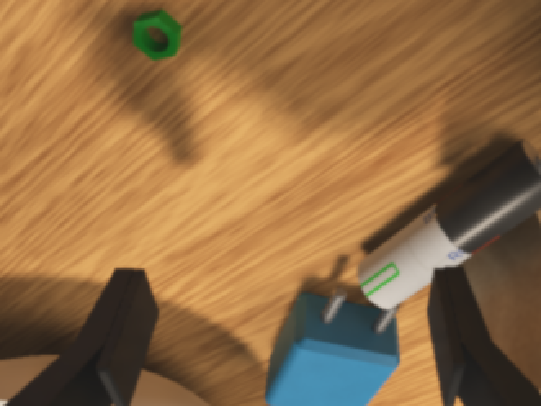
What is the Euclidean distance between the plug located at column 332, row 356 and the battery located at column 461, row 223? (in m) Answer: 0.066 m
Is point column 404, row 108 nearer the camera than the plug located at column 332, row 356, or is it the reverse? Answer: Point column 404, row 108
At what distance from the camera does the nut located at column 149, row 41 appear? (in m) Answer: 0.127 m
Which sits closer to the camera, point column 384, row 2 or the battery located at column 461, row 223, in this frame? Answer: Point column 384, row 2
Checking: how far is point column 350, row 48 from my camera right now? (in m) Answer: 0.124 m
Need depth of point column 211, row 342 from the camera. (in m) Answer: 0.216 m
